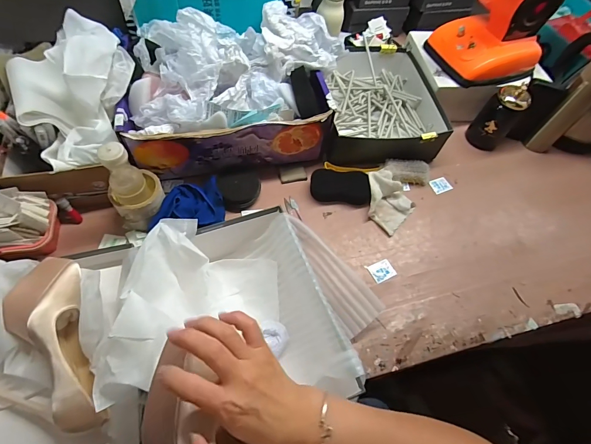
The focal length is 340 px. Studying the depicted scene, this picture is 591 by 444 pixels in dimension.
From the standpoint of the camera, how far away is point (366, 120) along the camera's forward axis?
0.804 m

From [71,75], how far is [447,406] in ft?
4.389

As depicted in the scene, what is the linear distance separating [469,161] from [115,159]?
73.7 cm

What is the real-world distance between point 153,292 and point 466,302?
52.9 cm

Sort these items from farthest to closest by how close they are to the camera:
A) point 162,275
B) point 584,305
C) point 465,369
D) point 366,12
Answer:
point 465,369 > point 366,12 > point 584,305 > point 162,275

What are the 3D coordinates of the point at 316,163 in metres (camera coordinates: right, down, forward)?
(0.046, -0.131, 0.750)

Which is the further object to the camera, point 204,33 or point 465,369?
point 465,369

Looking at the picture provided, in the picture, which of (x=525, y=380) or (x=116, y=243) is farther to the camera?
(x=525, y=380)

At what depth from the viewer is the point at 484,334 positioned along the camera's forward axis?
0.602 m

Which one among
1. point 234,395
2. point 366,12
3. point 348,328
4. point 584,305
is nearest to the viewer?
point 234,395

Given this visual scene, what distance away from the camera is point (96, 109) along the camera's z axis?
0.572 metres

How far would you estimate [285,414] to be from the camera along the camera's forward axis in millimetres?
310

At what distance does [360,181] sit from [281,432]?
19.71 inches

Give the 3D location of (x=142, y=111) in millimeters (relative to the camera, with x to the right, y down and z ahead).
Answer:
(-286, -205, 603)

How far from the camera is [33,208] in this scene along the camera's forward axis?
54.3cm

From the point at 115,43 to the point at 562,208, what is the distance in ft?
3.153

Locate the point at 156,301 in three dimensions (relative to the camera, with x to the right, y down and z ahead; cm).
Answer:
(-18.8, 10.7, 45.5)

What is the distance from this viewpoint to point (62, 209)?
0.605 metres

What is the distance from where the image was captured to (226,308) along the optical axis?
1.903 feet

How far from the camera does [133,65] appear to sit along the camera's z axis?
23.11 inches

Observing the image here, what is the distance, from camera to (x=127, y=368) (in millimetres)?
373

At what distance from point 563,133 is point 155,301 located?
923 millimetres

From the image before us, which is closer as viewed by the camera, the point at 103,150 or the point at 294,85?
the point at 103,150
